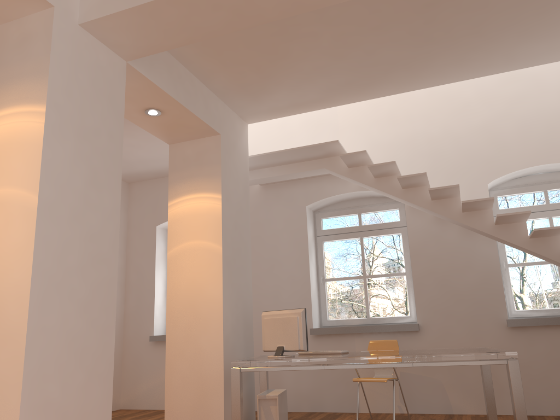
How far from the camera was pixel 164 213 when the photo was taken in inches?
292

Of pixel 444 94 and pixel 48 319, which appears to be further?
pixel 444 94

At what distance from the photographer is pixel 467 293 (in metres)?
5.66

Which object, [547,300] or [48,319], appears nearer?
[48,319]

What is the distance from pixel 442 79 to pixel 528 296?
4090mm

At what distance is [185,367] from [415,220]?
326 cm

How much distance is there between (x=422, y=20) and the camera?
3.98 m

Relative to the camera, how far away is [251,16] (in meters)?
3.20

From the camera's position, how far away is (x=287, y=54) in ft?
14.4

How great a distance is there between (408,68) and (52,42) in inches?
125

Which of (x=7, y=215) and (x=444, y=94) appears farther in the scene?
(x=444, y=94)

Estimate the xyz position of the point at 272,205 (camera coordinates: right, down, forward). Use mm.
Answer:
(-111, -65, 6800)

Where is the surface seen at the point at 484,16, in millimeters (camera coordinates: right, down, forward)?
(1670, -1581, 3954)

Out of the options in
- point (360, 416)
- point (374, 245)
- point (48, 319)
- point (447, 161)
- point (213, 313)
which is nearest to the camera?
point (48, 319)

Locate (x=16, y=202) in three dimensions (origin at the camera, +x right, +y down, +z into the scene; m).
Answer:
(-1.51, -0.05, 2.78)

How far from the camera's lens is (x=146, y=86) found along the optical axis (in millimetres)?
4031

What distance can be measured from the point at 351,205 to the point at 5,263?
15.7 feet

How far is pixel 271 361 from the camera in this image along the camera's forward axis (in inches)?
156

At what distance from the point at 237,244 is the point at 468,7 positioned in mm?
3037

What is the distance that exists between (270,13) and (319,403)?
465 centimetres

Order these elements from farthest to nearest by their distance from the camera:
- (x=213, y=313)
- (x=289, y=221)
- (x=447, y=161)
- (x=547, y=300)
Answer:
(x=547, y=300)
(x=289, y=221)
(x=447, y=161)
(x=213, y=313)

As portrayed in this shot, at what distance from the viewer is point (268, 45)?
13.9ft

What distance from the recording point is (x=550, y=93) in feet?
19.1
